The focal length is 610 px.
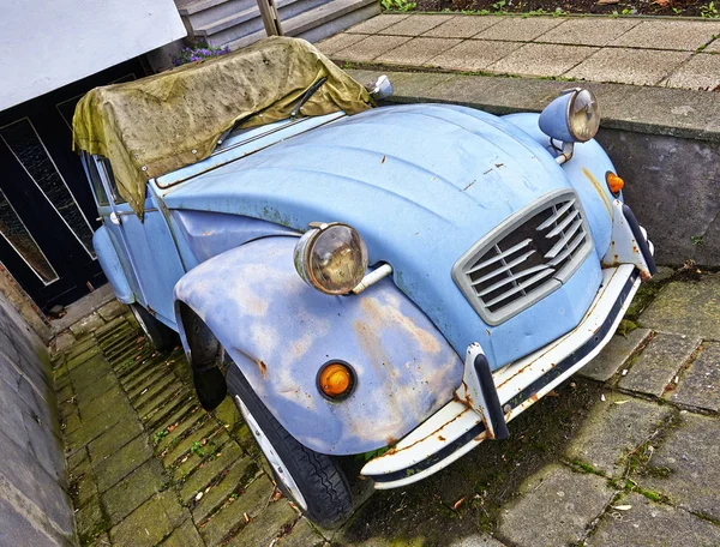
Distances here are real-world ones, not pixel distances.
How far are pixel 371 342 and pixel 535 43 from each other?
4.13 metres

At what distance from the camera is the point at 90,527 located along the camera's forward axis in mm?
3359

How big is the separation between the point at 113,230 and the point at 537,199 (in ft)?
10.3

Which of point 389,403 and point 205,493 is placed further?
point 205,493

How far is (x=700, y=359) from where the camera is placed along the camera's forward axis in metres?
2.84

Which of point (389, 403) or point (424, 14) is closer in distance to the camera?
point (389, 403)

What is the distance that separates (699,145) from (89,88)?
6.73 m

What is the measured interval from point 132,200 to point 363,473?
7.28ft

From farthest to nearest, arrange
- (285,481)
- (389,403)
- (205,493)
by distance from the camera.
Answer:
(205,493) > (285,481) > (389,403)

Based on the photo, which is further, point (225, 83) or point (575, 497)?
point (225, 83)

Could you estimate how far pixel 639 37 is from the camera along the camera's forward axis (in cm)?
490

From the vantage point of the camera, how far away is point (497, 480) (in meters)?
2.58

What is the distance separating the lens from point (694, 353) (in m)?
2.88

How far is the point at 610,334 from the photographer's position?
98.1 inches

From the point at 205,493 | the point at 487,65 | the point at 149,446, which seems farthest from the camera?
the point at 487,65

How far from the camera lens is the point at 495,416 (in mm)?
2162

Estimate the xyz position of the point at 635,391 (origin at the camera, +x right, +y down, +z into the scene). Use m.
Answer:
(1.26, 0.54, 2.77)

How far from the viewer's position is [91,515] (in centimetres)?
344

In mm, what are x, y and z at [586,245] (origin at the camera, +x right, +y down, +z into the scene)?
(981, -122, 2631)

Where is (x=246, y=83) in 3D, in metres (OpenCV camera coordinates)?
(-0.70, -1.17, 3.74)

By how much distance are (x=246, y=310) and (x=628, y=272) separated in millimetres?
1672

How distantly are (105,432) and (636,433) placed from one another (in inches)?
134

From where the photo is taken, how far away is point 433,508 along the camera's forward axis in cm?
257
